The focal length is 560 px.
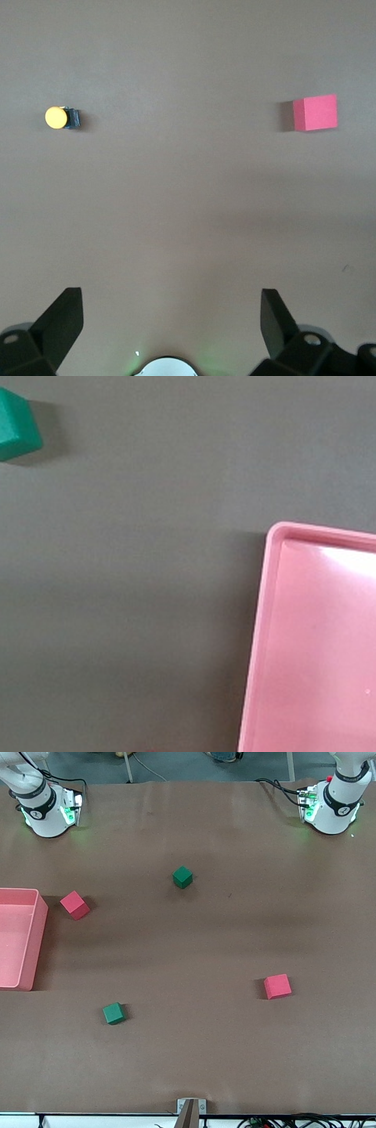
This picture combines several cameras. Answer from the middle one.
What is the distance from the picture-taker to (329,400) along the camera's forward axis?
541mm

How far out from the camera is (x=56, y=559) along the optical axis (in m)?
0.60

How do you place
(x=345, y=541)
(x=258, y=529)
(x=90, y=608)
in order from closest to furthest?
(x=345, y=541), (x=258, y=529), (x=90, y=608)

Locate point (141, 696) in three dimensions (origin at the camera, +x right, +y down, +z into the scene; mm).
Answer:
(-48, 140, 592)

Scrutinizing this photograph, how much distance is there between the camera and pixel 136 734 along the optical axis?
0.59m

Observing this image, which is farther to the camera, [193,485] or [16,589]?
[16,589]

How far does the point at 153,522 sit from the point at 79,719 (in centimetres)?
22.4

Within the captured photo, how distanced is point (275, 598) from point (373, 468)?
0.16 m

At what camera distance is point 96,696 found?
601 millimetres

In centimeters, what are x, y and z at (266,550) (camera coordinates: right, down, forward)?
(6.6, -1.1, 46.0)

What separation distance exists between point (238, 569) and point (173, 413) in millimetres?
166

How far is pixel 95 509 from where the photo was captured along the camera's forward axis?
0.59m

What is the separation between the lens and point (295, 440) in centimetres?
55.0

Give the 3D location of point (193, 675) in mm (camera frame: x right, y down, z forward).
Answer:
(6, 117, 581)

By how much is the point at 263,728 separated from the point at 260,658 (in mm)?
100

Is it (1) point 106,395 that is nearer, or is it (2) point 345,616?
(2) point 345,616

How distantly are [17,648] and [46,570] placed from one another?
8.8 cm

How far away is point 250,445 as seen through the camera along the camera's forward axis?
21.99 inches

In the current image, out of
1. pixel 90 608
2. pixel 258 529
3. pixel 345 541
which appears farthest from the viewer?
pixel 90 608

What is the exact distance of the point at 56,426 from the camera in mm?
595

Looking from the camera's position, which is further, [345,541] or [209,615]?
[209,615]

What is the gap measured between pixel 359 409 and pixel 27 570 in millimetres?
373

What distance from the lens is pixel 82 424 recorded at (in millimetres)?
590
